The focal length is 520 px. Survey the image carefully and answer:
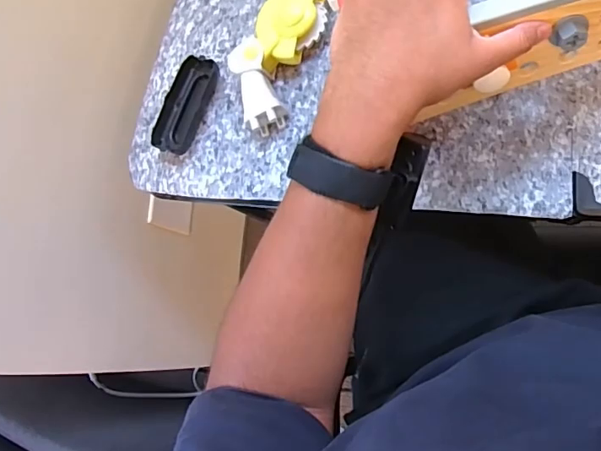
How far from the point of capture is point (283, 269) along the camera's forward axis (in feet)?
1.07

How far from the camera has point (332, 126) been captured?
300 millimetres

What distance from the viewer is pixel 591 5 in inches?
11.72

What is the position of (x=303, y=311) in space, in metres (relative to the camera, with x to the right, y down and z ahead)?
(0.000, 0.054, 0.329)

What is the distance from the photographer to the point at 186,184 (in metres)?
0.55

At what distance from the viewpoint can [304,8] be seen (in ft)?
1.63

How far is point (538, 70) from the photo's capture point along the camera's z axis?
362 mm

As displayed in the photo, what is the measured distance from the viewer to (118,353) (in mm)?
902

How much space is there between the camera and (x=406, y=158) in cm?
33.6

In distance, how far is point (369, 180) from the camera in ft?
1.00

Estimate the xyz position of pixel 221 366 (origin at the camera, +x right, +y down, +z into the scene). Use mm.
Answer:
(-62, 98, 359)

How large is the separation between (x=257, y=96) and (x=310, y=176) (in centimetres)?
22.2

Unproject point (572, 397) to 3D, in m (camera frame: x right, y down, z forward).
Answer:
(0.136, 0.096, 0.237)
